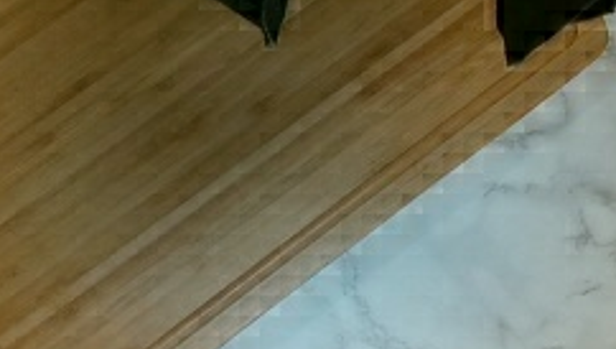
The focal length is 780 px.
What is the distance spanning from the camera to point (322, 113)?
0.460m

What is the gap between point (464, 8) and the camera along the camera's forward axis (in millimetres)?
476

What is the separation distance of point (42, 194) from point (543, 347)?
30.0 centimetres

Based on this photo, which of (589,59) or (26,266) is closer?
(26,266)

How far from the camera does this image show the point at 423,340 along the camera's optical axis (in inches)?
17.99

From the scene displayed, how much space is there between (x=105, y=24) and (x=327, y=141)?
0.148 m

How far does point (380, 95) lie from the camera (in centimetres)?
46.4

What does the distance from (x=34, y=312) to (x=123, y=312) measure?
0.050 meters

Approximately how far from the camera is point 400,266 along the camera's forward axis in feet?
1.514

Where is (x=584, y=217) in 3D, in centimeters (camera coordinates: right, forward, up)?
(16.0, 47.5, -2.5)

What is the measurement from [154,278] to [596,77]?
288 millimetres

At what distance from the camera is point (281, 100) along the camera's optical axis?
0.459 m

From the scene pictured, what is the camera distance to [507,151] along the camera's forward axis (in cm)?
47.7

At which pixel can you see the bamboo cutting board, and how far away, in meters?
[136, 182], 0.444 meters

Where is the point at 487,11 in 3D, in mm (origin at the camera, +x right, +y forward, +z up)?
(105, 477, 96)

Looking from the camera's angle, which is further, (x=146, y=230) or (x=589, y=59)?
(x=589, y=59)

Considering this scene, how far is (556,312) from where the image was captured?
1.530ft
